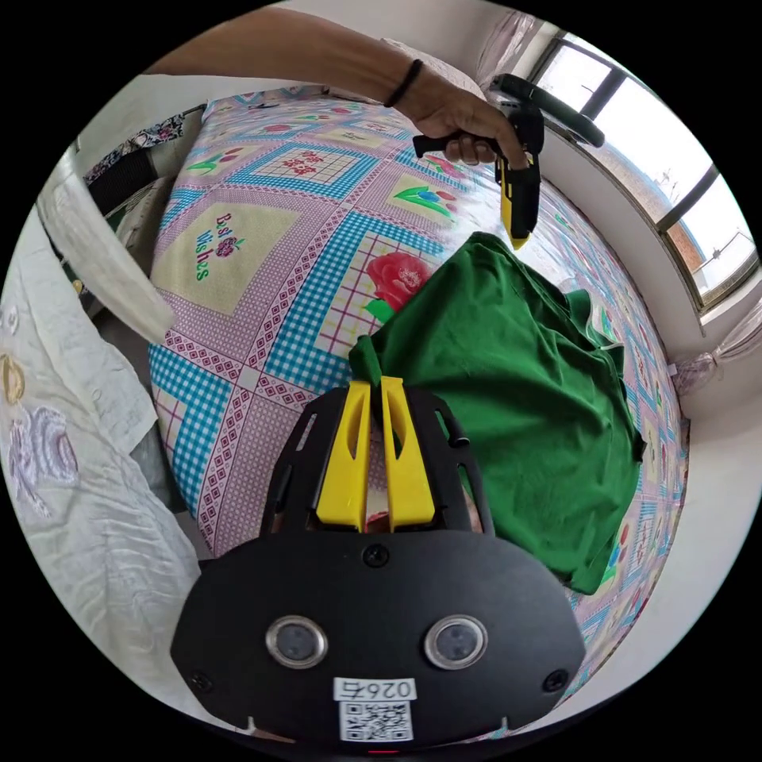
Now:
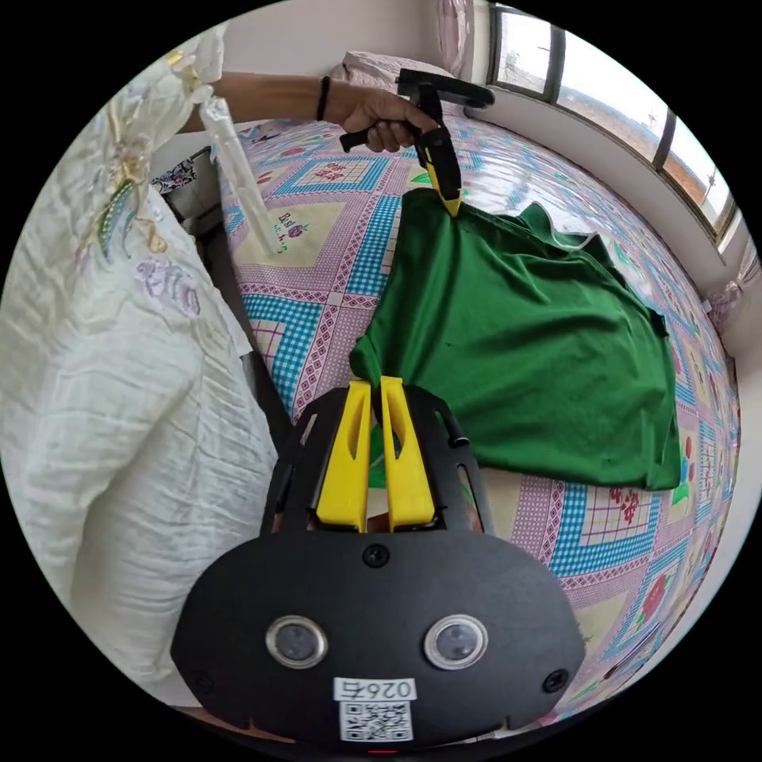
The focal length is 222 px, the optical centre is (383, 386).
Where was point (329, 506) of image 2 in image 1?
on the gripper
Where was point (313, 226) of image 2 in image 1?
[249, 244]
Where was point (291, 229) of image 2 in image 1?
[222, 243]
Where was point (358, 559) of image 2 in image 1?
on the gripper
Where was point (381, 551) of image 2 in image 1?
on the gripper
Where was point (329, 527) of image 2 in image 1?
on the gripper
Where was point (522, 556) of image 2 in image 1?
on the gripper
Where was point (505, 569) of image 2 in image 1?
on the gripper
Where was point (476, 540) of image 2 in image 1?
on the gripper
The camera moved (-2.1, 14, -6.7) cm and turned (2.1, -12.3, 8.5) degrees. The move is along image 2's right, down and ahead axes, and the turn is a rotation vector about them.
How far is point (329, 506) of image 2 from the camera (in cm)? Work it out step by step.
In image 1: it moves with the camera, so can't triangulate
Depth by eye ≈ 6.2 cm
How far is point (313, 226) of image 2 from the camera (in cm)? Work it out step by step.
In image 1: (249, 244)
Lens distortion: too large to triangulate
Depth by eye ≈ 33.6 cm
